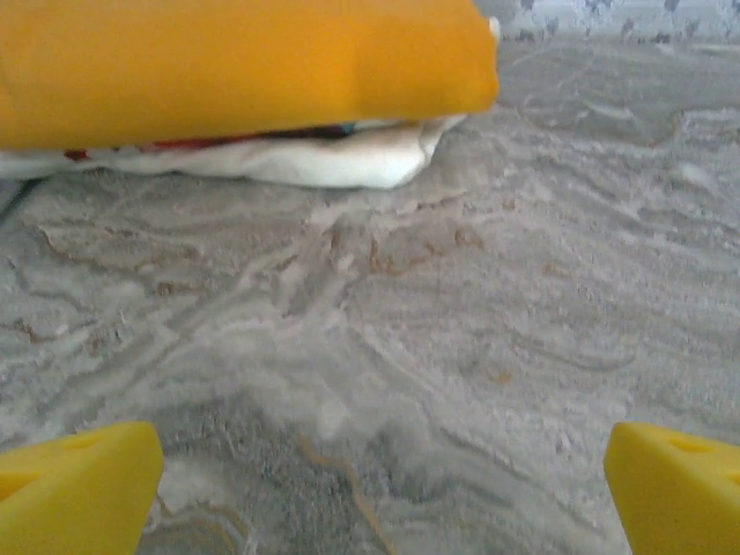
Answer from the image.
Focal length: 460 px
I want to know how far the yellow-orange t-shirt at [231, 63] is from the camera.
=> 20.7 cm
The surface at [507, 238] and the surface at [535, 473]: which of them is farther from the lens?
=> the surface at [507, 238]
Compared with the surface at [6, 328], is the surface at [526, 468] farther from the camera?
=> nope
